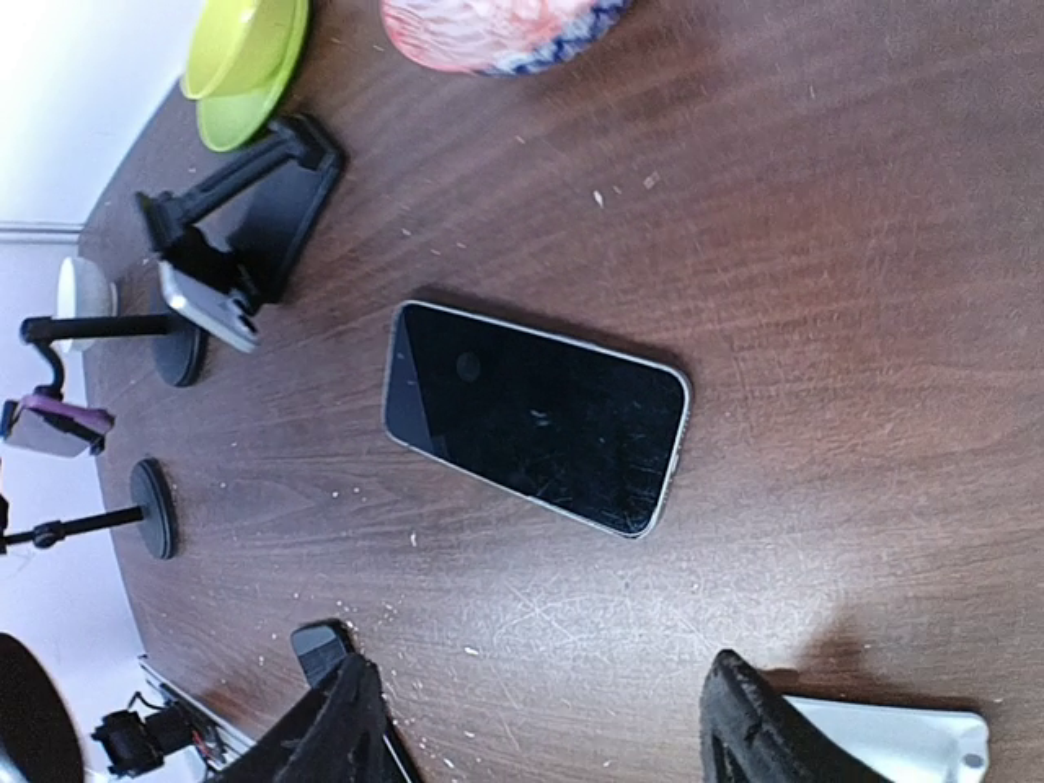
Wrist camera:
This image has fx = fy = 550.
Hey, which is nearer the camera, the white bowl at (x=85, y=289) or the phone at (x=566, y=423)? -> phone
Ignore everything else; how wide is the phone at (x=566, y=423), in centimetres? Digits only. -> 7.0
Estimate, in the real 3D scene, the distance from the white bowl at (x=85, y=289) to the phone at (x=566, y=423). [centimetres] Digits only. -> 59.9
